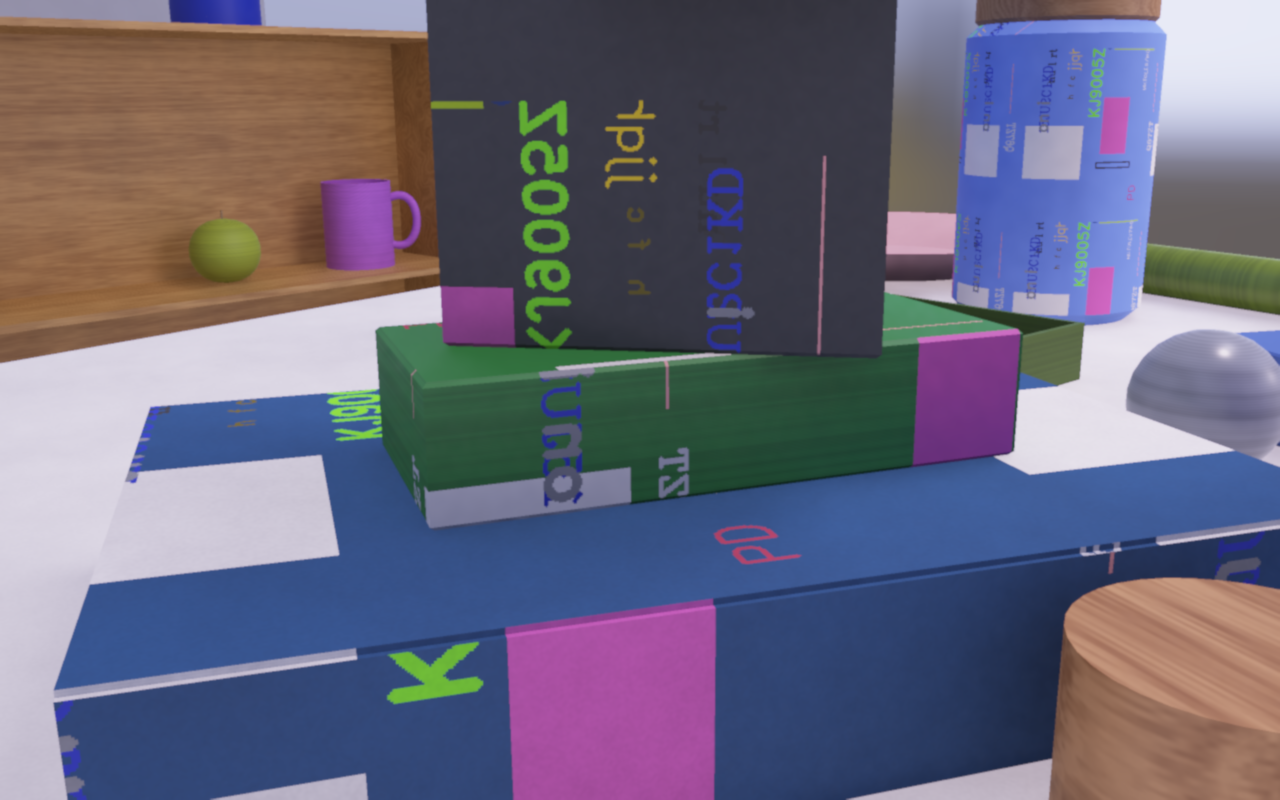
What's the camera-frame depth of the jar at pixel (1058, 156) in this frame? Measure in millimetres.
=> 502 mm
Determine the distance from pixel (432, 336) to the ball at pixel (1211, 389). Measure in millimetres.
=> 200 mm
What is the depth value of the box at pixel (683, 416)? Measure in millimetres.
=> 198 mm
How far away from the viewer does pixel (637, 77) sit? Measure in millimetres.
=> 190 mm
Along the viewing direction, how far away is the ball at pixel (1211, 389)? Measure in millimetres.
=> 300 mm
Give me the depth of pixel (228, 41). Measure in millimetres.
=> 1458 mm
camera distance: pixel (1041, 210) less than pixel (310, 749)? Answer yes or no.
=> No
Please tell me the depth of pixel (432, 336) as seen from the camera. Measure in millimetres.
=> 216 mm
